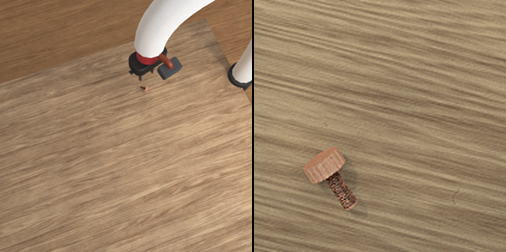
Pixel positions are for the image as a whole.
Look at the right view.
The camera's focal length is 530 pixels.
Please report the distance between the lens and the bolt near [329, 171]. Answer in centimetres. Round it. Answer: 24cm
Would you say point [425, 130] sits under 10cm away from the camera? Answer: nope
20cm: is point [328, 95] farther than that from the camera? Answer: yep
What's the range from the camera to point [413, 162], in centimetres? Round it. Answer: 26cm
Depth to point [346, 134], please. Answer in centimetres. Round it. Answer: 26cm
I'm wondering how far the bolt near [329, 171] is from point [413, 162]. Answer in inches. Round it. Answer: 2in
